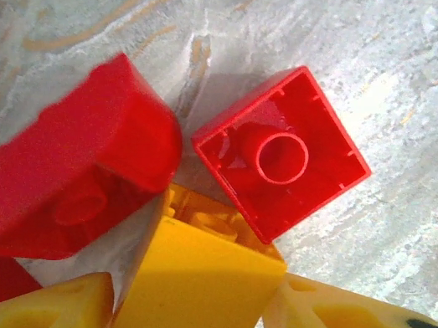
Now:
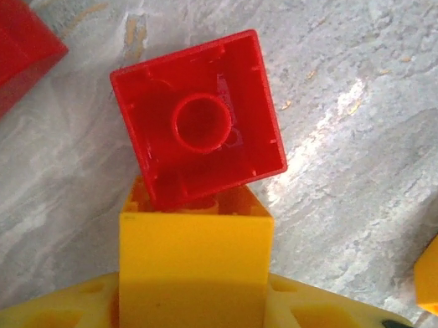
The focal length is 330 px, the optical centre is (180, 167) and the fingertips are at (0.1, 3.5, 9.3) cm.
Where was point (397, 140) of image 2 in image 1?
out of view
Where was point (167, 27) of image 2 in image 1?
[230, 46]
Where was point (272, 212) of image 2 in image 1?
[326, 217]
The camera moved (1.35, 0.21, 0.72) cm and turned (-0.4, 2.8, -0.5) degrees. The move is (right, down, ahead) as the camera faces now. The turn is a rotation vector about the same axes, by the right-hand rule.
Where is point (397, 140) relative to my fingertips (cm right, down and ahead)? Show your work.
Same point in image 1: out of view, so can't triangulate
Depth: about 9.9 cm
Right of the camera = (x - centre x) * depth / focal length = (397 - 180) * 9.9 / 330 = 6.5 cm
Down from the camera = (y - centre y) * depth / focal length = (140 - 167) * 9.9 / 330 = -0.8 cm
Offset = (right, down, depth) - fingertips = (6.5, -0.8, 9.9) - (0.1, 3.5, 9.3) = (6.4, -4.3, 0.6) cm
Between the fingers? no
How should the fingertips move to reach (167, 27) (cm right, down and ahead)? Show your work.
Same point in image 1: (230, 46)
Lens distortion: small
With the camera's turn undone = (230, 46) rotated by (0.4, -2.8, 0.5) degrees = (215, 45)
Parallax in x = 215 - 167 = 48 px
Pixels from centre = 215 - 180 = 35 px
Depth = (focal length * move right - pixels from centre * move ahead) / parallax = (330 * 1.35 - 35 * 0.72) / 48 = (445.5 - 25.2) / 48 = 420.3 / 48 = 8.8 cm
Right of the camera = (x - centre x) * depth / focal length = (167 - 180) * 8.8 / 330 = -0.3 cm
Down from the camera = (y - centre y) * depth / focal length = (27 - 167) * 8.8 / 330 = -3.7 cm
Offset = (right, down, depth) - fingertips = (-0.3, -3.7, 8.8) - (0.1, 3.5, 9.3) = (-0.4, -7.2, -0.5) cm
Between the fingers? no
